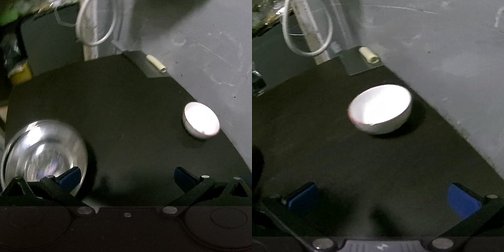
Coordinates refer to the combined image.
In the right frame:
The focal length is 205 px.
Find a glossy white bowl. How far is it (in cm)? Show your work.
Location: (380, 109)
Endpoints: (348, 117), (412, 103)
Size in pixels = sqrt((412 - 348)^2 + (117 - 103)^2) = 66 px
True size ≈ 8.4 cm
Depth = focal length * true size / size in pixels = 205 * 8.4 / 66 = 26.1 cm
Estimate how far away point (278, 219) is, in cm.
6.6
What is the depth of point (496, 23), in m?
0.11
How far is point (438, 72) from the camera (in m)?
0.23
